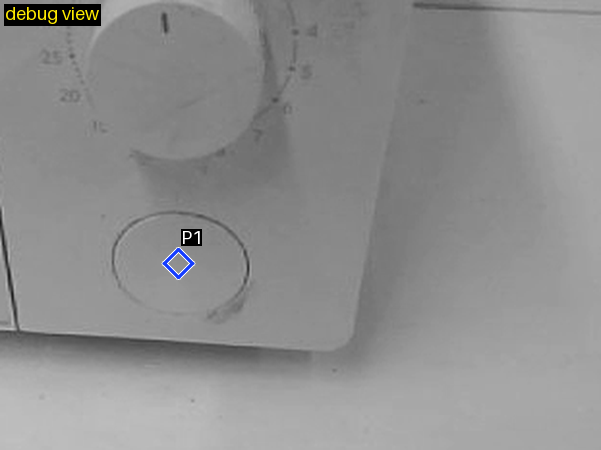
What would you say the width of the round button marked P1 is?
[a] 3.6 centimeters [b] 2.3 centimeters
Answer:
a
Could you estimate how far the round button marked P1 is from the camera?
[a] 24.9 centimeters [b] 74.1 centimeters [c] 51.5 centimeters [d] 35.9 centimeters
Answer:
a
